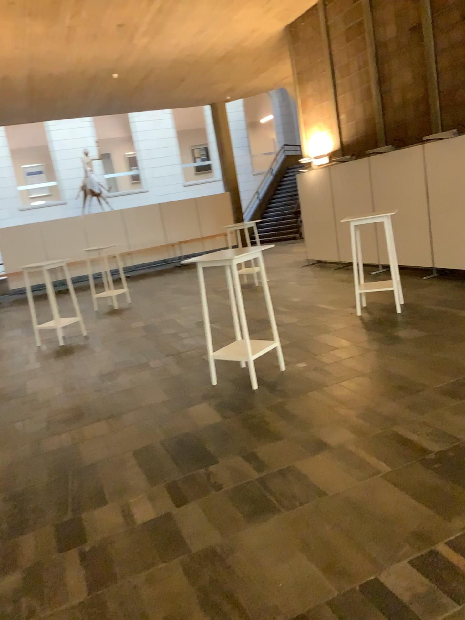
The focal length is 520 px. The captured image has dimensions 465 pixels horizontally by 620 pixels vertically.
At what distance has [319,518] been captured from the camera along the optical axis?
2.55 metres

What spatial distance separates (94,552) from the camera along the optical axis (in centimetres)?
259

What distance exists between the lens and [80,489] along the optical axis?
3.23 m

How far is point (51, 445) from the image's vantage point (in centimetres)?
395

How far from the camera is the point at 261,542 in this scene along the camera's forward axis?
244cm

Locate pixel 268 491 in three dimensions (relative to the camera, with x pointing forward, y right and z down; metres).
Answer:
(2.86, 0.21, 1.04)

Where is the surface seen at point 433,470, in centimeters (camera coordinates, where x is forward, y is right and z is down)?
(278, 109, 90)

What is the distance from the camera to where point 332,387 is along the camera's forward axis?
416cm

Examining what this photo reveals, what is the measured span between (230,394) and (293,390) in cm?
54

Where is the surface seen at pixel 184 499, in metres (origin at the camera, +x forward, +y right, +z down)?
(2.92, -0.27, 1.11)

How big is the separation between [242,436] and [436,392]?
1442mm

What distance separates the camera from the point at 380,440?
319 cm

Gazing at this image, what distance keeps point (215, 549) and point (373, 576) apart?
29.1 inches

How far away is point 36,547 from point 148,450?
1.01 meters

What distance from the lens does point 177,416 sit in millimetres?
4109

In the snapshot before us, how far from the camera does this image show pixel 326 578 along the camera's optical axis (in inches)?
84.6

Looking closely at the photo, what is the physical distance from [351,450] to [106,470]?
1.60 meters
